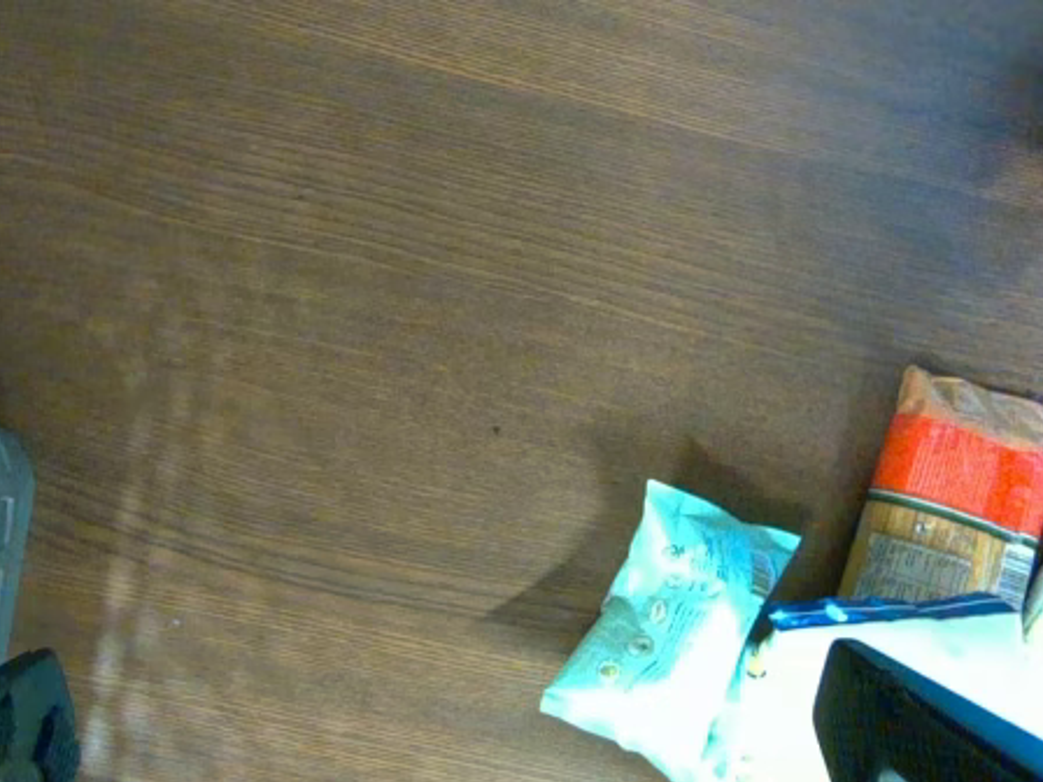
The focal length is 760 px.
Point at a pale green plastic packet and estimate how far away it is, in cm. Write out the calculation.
Location: (641, 685)
Edges: (631, 750), (725, 512)
Apparent size = √((725 − 631)² + (750 − 512)²) = 256 px
Physical size ≈ 11.6 cm
Depth = focal length × physical size ÷ apparent size = 760 × 11.6 ÷ 256 = 34.4 cm
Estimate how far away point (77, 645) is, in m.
0.36
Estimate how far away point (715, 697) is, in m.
0.33
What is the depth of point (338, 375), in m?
0.38
